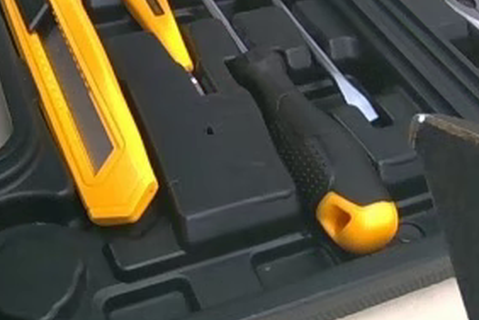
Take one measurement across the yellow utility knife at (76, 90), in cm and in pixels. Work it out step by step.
True size: about 2.7 cm
Endpoints: (41, 104), (114, 76)
Size in pixels = sqrt((114 - 41)^2 + (104 - 76)^2) = 78 px
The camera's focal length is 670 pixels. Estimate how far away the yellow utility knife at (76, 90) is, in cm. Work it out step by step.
Distance from the camera = focal length * true size / size in pixels = 670 * 2.7 / 78 = 23.2 cm
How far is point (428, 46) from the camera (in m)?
0.250
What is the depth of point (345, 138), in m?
0.218
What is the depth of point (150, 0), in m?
0.280
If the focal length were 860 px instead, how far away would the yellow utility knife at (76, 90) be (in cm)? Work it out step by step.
Distance from the camera = focal length * true size / size in pixels = 860 * 2.7 / 78 = 29.8 cm
